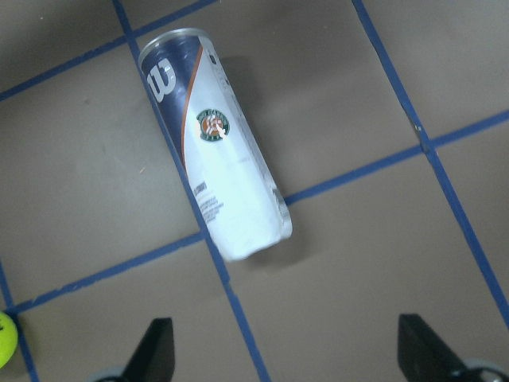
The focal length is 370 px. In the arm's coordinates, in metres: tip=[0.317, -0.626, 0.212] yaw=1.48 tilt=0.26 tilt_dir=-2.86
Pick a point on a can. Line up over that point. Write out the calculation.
Can: pixel (237, 195)
Going straight down, the gripper lands at: (291, 279)
Error right in the picture ≈ -0.042 m
Error up in the picture ≈ 0.076 m
Picture right, in the arm's axes = (cos(yaw), sin(yaw)) = (cos(1.48), sin(1.48)) = (0.091, 0.996)
Picture up, in the arm's axes = (-sin(yaw), cos(yaw)) = (-0.996, 0.091)
Move = error right × picture right + error up × picture up = -0.042 × (0.091, 0.996) + 0.076 × (-0.996, 0.091) = (-0.080, -0.035) m
New position = tip + move = (0.317, -0.626) + (-0.080, -0.035) = (0.237, -0.661) m
Length of the move = √((-0.080)² + (-0.035)²) = 0.087 m
Lined up already (within 0.02 m)? 0.087 ≥ 0.02, so no
